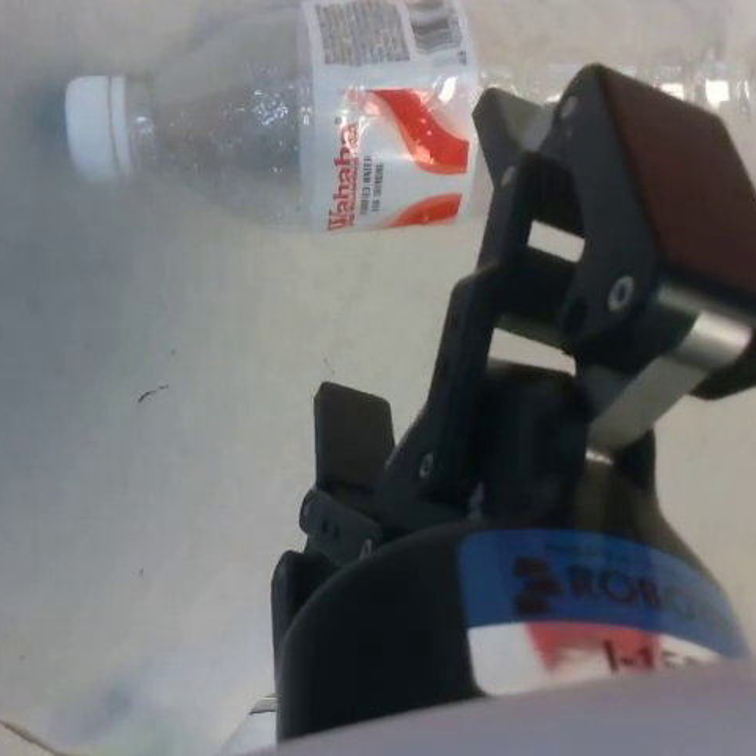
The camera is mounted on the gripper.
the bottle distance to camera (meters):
0.274
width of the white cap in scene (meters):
0.018
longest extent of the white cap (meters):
0.031
